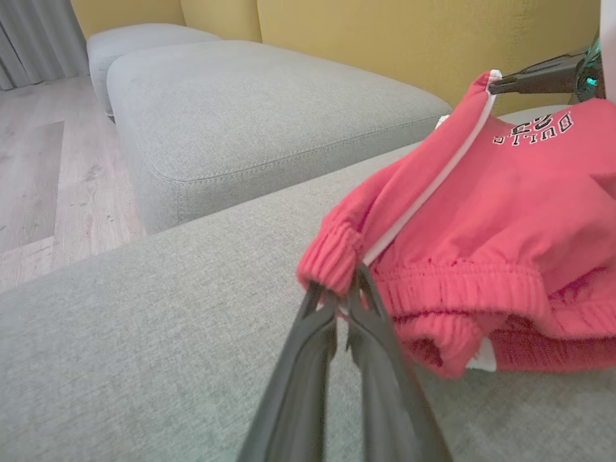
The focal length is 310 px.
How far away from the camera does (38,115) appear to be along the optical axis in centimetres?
186.5

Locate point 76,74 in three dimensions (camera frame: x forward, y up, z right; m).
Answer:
(2.735, 1.276, -1.886)

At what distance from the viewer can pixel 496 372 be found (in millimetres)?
121

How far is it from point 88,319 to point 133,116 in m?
0.533

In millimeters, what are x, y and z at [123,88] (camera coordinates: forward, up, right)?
(782, 334, -429)

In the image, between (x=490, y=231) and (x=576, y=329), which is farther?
(x=490, y=231)

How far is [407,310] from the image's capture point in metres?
0.103

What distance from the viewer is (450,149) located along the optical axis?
162 millimetres

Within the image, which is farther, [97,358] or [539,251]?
[97,358]

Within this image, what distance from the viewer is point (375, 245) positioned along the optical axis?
0.124 meters

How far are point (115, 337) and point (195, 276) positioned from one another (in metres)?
0.051

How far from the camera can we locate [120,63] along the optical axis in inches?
40.22

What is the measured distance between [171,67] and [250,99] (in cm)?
39.8

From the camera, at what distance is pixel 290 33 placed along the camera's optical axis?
1118 millimetres

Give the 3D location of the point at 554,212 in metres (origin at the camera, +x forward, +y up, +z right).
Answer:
(0.116, 0.008, 0.099)

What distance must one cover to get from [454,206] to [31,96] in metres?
2.985

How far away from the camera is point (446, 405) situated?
11.4 cm

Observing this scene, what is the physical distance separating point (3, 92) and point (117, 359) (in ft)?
10.880

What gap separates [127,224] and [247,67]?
54.6cm

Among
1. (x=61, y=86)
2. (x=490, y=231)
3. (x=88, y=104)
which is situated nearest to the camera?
(x=490, y=231)

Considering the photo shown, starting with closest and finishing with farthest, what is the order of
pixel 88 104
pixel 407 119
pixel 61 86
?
pixel 407 119, pixel 88 104, pixel 61 86

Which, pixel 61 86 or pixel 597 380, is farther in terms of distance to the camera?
pixel 61 86

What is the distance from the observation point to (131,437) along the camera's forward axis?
121 mm
